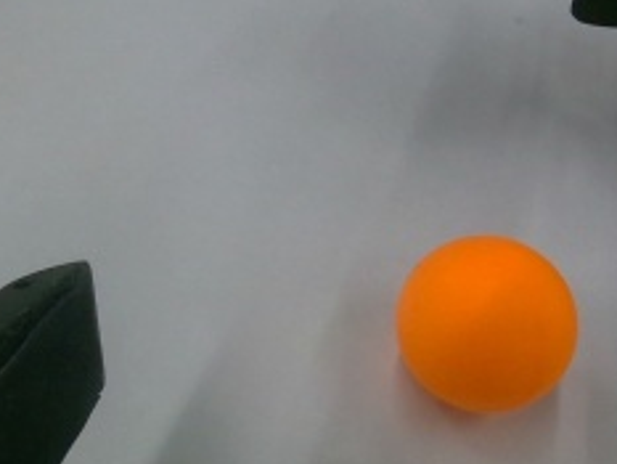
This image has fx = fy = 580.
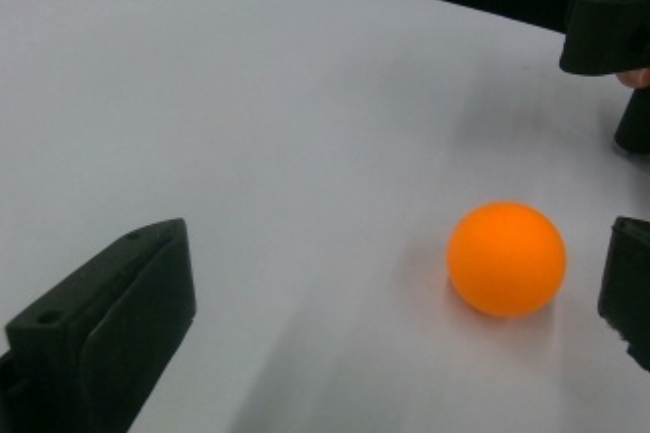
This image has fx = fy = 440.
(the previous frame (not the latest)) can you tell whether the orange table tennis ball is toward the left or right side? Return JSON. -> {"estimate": "right"}
